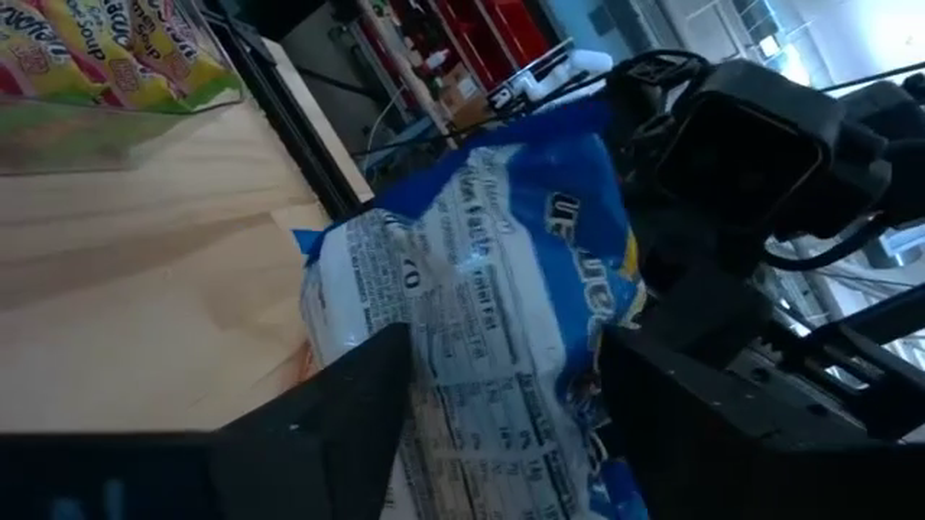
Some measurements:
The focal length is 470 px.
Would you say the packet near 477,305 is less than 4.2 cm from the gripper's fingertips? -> yes
